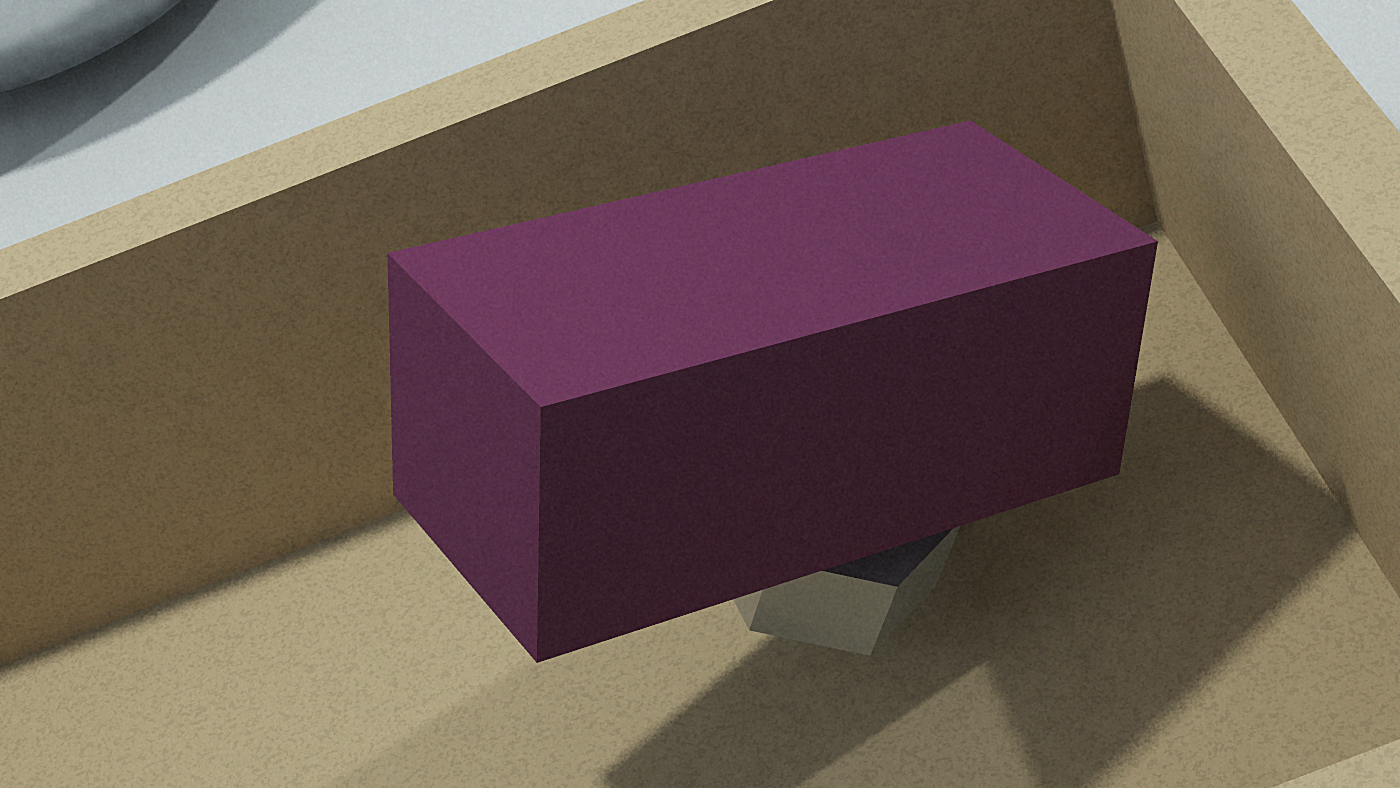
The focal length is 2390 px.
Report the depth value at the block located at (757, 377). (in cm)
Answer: 30.4 cm
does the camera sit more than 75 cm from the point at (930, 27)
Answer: No
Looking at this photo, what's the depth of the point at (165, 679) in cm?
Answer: 41.3 cm
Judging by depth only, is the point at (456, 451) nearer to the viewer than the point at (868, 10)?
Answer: Yes
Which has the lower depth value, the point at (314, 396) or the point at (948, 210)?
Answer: The point at (948, 210)
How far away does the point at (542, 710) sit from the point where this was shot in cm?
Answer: 38.3 cm
